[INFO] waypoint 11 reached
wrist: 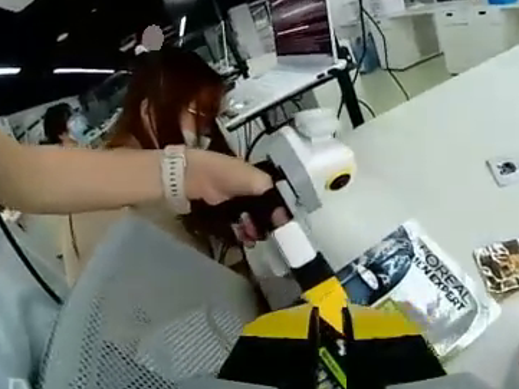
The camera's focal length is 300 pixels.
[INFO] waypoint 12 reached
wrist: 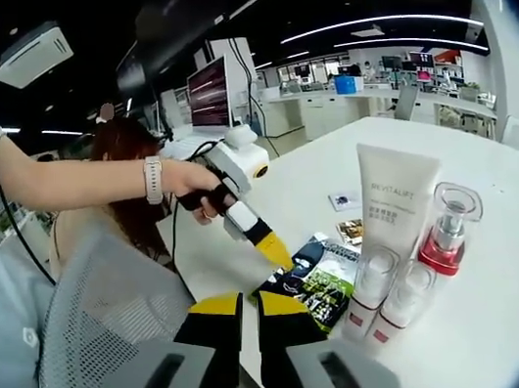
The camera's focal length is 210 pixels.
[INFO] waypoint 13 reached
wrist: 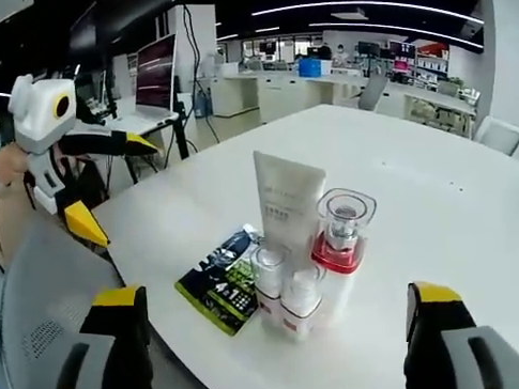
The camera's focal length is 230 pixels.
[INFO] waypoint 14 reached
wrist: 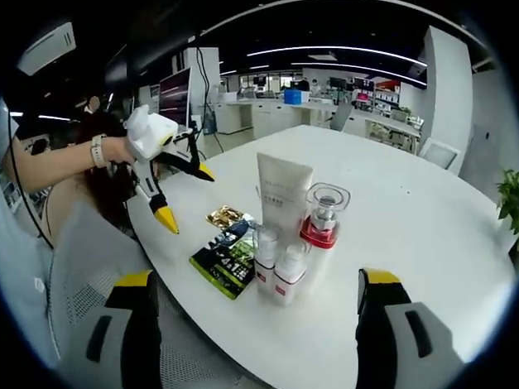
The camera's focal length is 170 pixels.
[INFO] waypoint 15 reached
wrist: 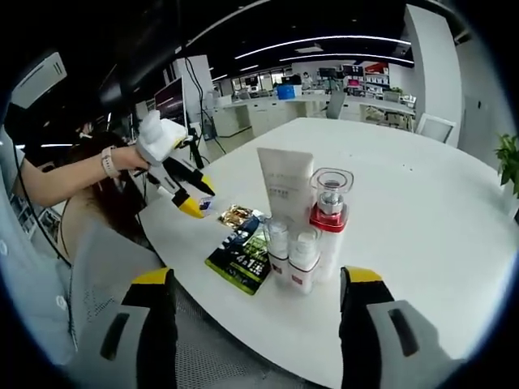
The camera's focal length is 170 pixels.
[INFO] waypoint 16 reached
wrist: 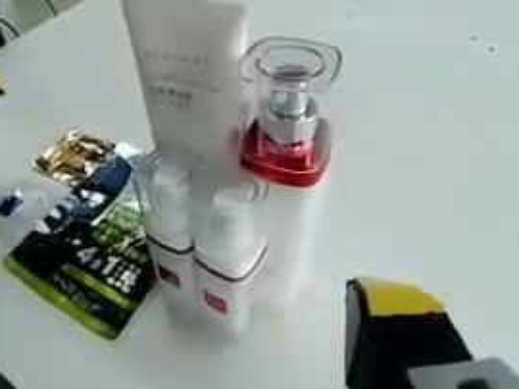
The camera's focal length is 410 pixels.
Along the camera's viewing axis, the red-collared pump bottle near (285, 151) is 7 inches out.
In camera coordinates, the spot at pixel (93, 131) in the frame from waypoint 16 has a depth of 15 inches.
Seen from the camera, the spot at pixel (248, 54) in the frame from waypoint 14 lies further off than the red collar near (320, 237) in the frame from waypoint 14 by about 156 inches.
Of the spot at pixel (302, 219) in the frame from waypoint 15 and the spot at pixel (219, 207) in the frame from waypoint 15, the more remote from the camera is the spot at pixel (219, 207) in the frame from waypoint 15.
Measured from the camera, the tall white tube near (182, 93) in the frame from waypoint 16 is 7 inches away.
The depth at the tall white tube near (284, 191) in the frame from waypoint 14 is 6 inches.
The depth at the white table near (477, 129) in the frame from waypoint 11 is 15 inches.
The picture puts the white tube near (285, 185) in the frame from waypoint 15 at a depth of 7 inches.
